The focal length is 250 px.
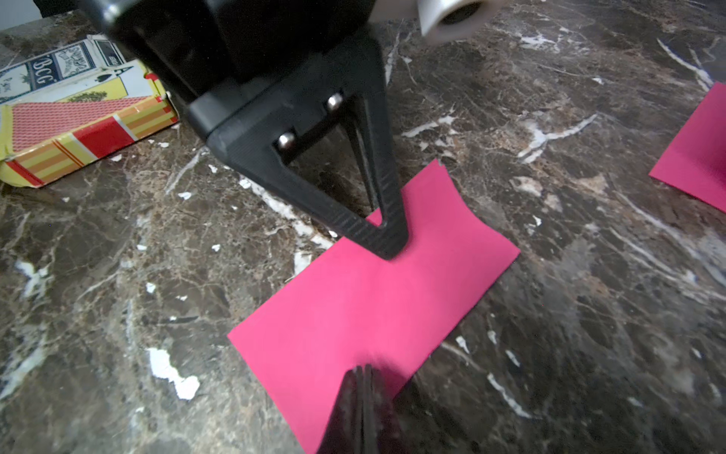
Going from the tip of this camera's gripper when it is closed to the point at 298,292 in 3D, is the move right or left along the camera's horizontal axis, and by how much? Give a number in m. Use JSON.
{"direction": "left", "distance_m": 0.029}

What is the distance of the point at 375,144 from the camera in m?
0.100

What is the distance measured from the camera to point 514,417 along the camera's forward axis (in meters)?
0.094

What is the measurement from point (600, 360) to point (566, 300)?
0.023 m

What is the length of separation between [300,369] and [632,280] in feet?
0.501

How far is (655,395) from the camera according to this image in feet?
0.311

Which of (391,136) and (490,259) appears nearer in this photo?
(391,136)

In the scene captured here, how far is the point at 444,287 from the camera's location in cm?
11.7

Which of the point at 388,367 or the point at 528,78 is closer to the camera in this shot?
the point at 388,367

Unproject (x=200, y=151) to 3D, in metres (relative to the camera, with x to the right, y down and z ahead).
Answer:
(-0.109, -0.052, 0.173)

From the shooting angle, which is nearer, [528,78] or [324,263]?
[324,263]

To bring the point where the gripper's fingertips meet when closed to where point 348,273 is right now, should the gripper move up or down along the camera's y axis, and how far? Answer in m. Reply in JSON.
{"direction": "up", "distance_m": 0.033}

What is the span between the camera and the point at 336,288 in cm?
11.9

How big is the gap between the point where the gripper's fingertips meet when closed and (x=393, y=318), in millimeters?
27

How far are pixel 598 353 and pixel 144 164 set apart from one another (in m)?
0.266

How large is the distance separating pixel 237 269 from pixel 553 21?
33.1cm

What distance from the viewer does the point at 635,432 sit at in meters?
0.090

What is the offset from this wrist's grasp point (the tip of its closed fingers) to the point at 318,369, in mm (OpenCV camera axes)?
(-17, 1, 8)

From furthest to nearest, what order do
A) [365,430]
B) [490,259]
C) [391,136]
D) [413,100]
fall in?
[413,100]
[490,259]
[391,136]
[365,430]

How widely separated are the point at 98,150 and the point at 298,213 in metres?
0.150

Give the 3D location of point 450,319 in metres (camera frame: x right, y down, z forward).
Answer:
(0.040, 0.035, 0.111)

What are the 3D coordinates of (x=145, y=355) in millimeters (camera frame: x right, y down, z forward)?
(-94, 50, 111)

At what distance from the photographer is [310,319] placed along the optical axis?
0.371 feet

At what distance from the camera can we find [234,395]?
10.1 centimetres

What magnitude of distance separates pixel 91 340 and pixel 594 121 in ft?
0.997

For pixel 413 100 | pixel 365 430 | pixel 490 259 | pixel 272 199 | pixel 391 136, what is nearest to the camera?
pixel 365 430

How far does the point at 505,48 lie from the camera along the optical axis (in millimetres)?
217
